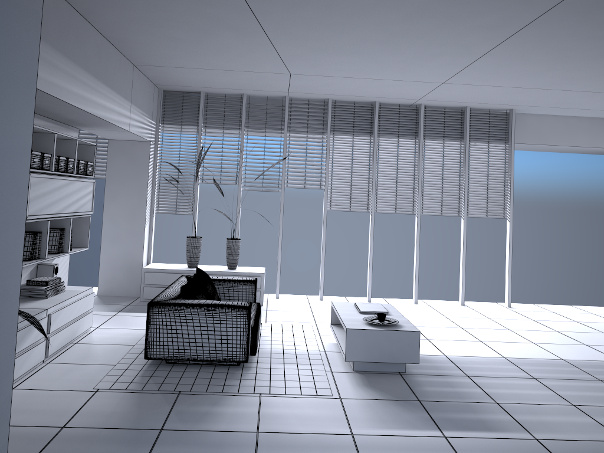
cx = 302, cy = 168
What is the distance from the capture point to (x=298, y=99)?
26.9 ft

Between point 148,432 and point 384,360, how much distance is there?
210 cm

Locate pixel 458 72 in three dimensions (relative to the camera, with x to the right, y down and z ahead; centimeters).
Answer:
(184, -112, 610)

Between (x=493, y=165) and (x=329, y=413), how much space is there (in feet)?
18.4

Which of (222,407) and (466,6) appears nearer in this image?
(222,407)

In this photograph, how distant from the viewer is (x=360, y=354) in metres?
4.49

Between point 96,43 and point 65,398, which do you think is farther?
point 96,43

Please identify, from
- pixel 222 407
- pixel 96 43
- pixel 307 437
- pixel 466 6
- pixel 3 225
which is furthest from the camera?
pixel 96 43

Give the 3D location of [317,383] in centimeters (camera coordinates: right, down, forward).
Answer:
(13, 174, 422)

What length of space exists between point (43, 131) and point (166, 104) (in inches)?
131

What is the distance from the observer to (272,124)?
8.03 meters

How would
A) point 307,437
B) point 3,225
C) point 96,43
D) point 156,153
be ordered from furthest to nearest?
point 156,153, point 96,43, point 307,437, point 3,225

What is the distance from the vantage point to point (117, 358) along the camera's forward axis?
4.60m

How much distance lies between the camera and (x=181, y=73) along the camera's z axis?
22.3ft

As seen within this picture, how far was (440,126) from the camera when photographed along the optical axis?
26.8ft

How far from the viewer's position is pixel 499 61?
5.56 meters

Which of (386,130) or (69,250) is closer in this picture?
(69,250)

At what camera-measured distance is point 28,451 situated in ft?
9.56

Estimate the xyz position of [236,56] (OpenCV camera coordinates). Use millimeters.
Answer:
(-735, -1261, 5864)

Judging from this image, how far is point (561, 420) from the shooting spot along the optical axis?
3701 millimetres

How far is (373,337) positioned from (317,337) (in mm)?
1293

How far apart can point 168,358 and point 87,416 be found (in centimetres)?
104

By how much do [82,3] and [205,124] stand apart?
3.62m
